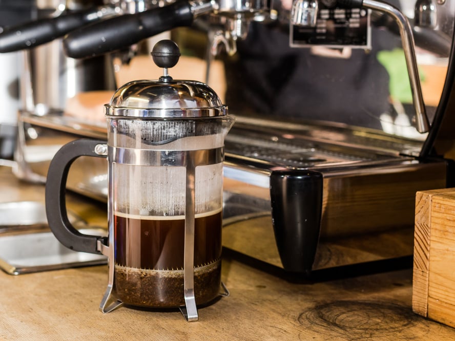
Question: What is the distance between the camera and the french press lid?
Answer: 85.1 cm

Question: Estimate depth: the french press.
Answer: 86.8 cm

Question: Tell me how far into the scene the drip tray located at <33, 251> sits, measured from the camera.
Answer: 117.5 cm

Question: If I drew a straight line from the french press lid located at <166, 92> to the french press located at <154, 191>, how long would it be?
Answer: 8.2 cm

